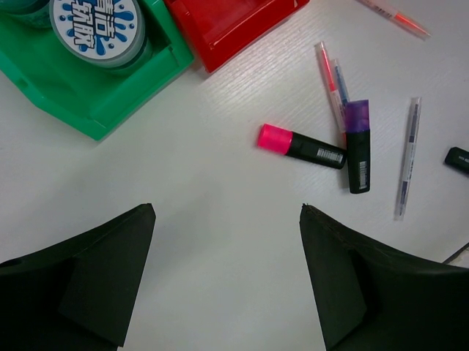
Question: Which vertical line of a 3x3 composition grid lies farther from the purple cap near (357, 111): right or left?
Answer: left

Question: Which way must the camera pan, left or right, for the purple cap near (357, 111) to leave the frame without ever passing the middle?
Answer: left

